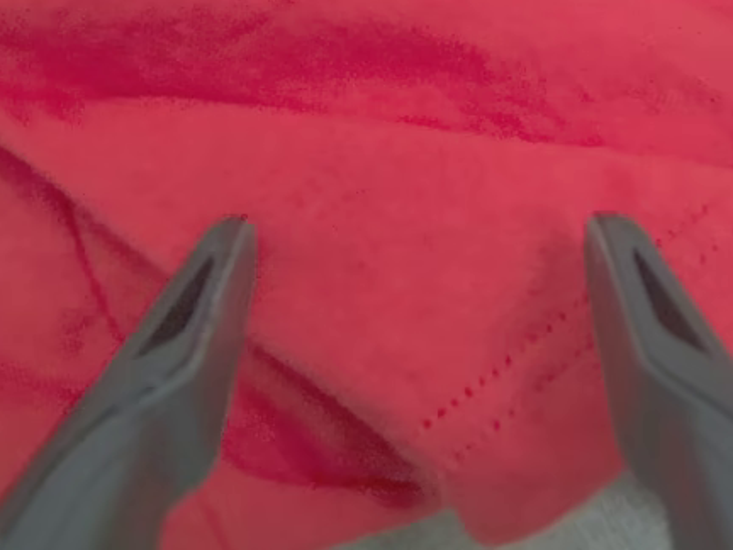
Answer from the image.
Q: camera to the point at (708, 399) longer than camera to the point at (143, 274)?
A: no
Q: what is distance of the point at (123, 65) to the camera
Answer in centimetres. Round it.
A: 11 cm
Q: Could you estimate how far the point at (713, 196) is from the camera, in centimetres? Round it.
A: 12 cm
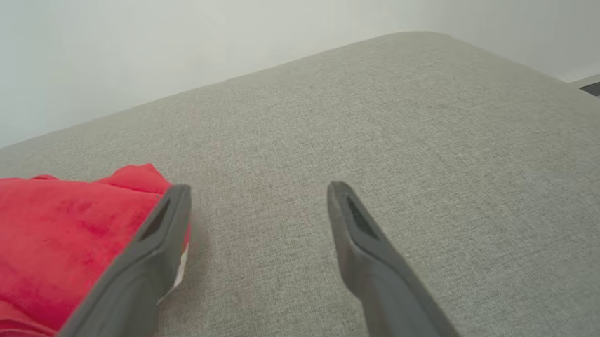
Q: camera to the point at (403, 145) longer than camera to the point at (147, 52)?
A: no
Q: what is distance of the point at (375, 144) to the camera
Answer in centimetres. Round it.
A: 27 cm
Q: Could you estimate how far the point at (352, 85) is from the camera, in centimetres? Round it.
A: 36 cm
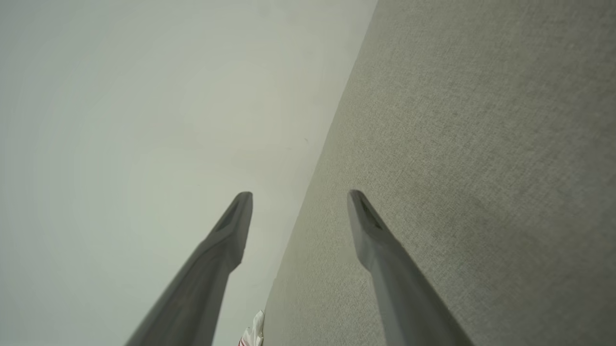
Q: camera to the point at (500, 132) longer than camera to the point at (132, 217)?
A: no
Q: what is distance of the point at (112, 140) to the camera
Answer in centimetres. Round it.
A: 56 cm
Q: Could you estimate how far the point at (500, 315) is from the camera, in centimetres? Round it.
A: 11 cm
